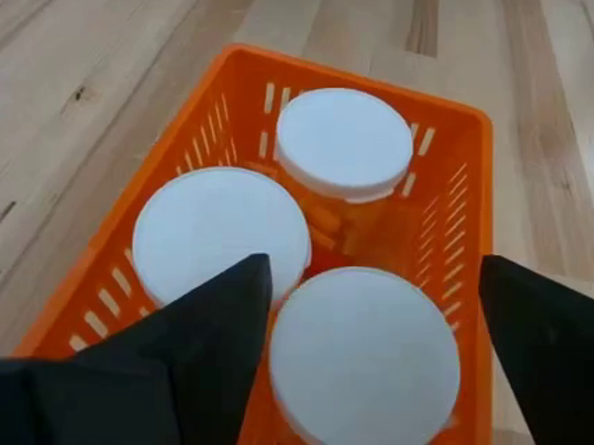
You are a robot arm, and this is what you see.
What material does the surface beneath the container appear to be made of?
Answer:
Wood
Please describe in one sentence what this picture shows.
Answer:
An orange slotted basket holding three round white objects rests on a wooden surface, with dark gripper fingers visible in the foreground.
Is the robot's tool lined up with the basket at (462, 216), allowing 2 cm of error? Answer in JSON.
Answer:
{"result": false}
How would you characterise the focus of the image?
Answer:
Slightly soft
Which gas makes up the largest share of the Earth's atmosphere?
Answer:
Nitrogen
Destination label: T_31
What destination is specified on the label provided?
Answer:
T_31
